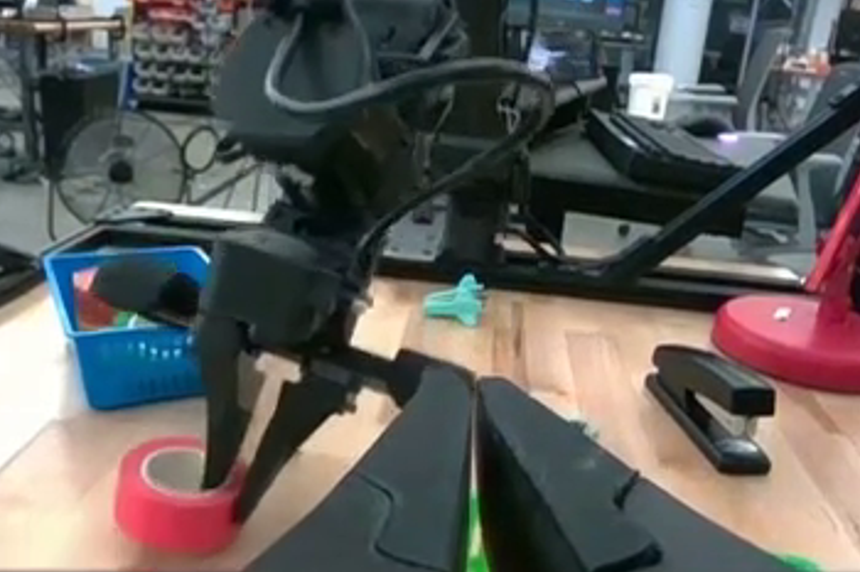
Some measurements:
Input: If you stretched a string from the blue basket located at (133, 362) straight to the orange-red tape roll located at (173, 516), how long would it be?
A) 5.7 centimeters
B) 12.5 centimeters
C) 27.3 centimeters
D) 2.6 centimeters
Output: B)
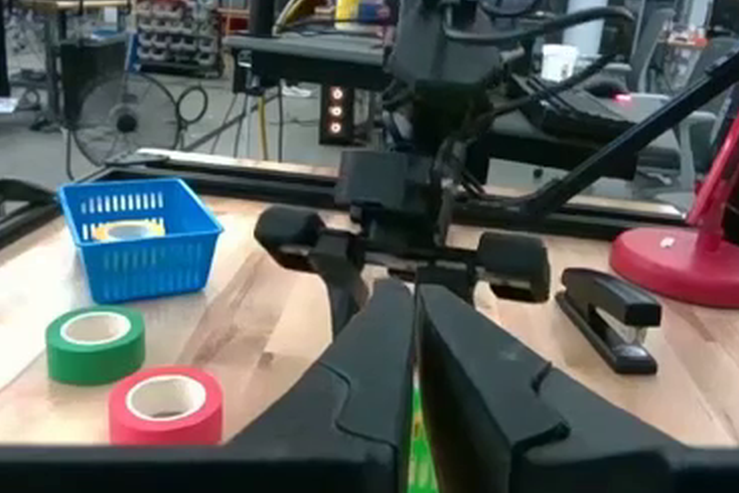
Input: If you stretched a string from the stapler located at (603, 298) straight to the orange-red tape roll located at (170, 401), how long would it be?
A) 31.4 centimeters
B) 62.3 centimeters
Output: A)
